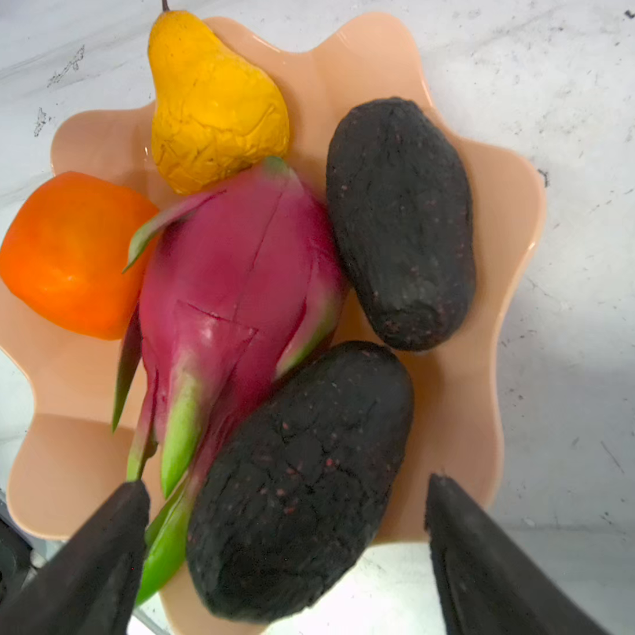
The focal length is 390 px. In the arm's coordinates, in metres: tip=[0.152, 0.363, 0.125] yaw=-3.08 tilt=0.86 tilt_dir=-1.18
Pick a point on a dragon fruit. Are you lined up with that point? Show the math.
Dragon fruit: pixel (244, 289)
Spot straight below the gripper: (297, 488)
Gap right in the picture ~ -0.019 m
Gap up in the picture ~ 0.057 m
Picture right, in the arm's axes = (cos(yaw), sin(yaw)) = (cos(-3.08), sin(-3.08)) = (-0.998, -0.062)
Picture up, in the arm's axes = (-sin(yaw), cos(yaw)) = (0.062, -0.998)
Move = gap right * picture right + gap up * picture up = -0.019 * (-0.998, -0.062) + 0.057 * (0.062, -0.998) = (0.022, -0.056) m
Goal = tip + move = (0.152, 0.363) + (0.022, -0.056) = (0.174, 0.307) m
Distance to move = sqrt(0.022**2 + (-0.056)**2) = 0.060 m
Lined up (within 0.02 m)? 0.060 >= 0.02, so no
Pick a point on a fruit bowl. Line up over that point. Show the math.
Fruit bowl: pixel (70, 462)
Spot straight below the gripper: (297, 488)
Gap right in the picture ~ -0.120 m
Gap up in the picture ~ 0.000 m
Picture right, in the arm's axes = (cos(yaw), sin(yaw)) = (cos(-3.08), sin(-3.08)) = (-0.998, -0.062)
Picture up, in the arm's axes = (-sin(yaw), cos(yaw)) = (0.062, -0.998)
Move = gap right * picture right + gap up * picture up = -0.120 * (-0.998, -0.062) + 0.000 * (0.062, -0.998) = (0.120, 0.007) m
Goal = tip + move = (0.152, 0.363) + (0.120, 0.007) = (0.272, 0.370) m
Distance to move = sqrt(0.120**2 + 0.007**2) = 0.120 m
Lined up already (within 0.02 m)? 0.120 >= 0.02, so no
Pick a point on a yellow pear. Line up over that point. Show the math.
Yellow pear: pixel (221, 115)
Spot straight below the gripper: (297, 488)
Gap right in the picture ~ -0.035 m
Gap up in the picture ~ 0.135 m
Picture right, in the arm's axes = (cos(yaw), sin(yaw)) = (cos(-3.08), sin(-3.08)) = (-0.998, -0.062)
Picture up, in the arm's axes = (-sin(yaw), cos(yaw)) = (0.062, -0.998)
Move = gap right * picture right + gap up * picture up = -0.035 * (-0.998, -0.062) + 0.135 * (0.062, -0.998) = (0.043, -0.133) m
Goal = tip + move = (0.152, 0.363) + (0.043, -0.133) = (0.195, 0.230) m
Distance to move = sqrt(0.043**2 + (-0.133)**2) = 0.140 m
Lined up already (within 0.02 m)? 0.140 >= 0.02, so no
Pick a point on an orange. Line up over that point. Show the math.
Orange: pixel (63, 252)
Spot straight below the gripper: (297, 488)
Gap right in the picture ~ -0.100 m
Gap up in the picture ~ 0.080 m
Picture right, in the arm's axes = (cos(yaw), sin(yaw)) = (cos(-3.08), sin(-3.08)) = (-0.998, -0.062)
Picture up, in the arm's axes = (-sin(yaw), cos(yaw)) = (0.062, -0.998)
Move = gap right * picture right + gap up * picture up = -0.100 * (-0.998, -0.062) + 0.080 * (0.062, -0.998) = (0.105, -0.074) m
Goal = tip + move = (0.152, 0.363) + (0.105, -0.074) = (0.257, 0.289) m
Distance to move = sqrt(0.105**2 + (-0.074)**2) = 0.128 m
Lined up already (within 0.02 m)? 0.128 >= 0.02, so no
